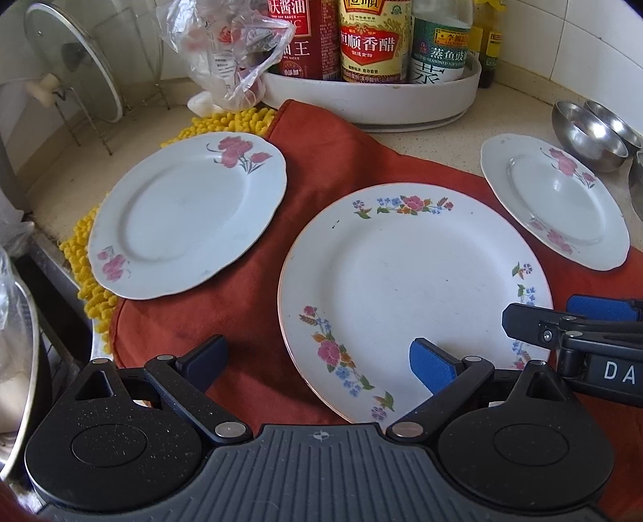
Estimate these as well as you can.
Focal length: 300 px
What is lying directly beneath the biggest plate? A red cloth
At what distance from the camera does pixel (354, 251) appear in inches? Around 7.6 inches
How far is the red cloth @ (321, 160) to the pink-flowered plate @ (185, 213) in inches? Around 4.5 inches
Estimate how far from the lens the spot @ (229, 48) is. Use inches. Around 7.5 inches
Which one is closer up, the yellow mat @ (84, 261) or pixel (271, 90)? The yellow mat @ (84, 261)
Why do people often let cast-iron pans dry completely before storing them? To prevent rust
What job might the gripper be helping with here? It seems to be handling or arranging plates, perhaps after washing them.
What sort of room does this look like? It looks like a kitchen, with a countertop and a tiled wall.
